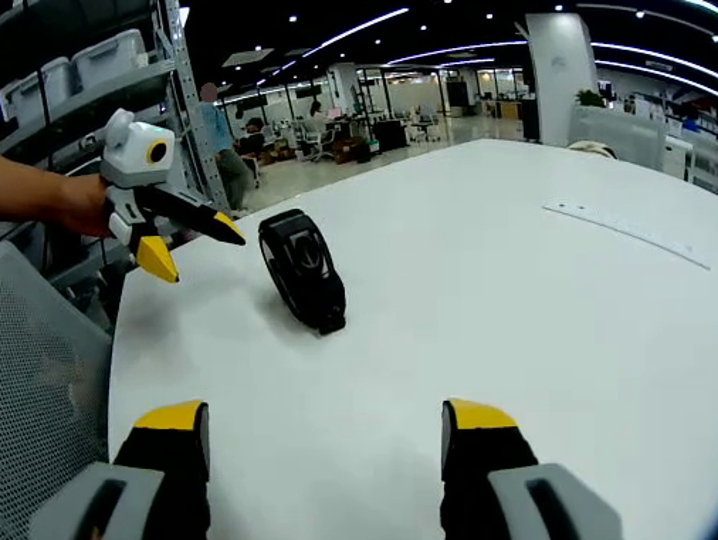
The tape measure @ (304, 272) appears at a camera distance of 22.9 cm.
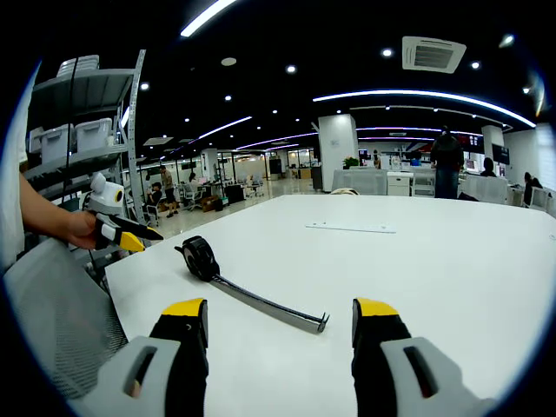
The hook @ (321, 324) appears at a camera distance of 19.9 cm.
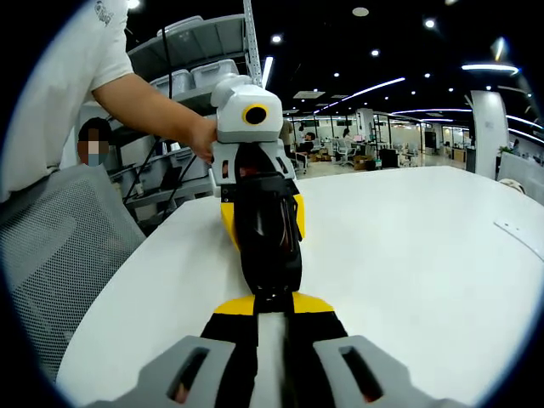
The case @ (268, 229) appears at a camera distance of 12.0 cm.
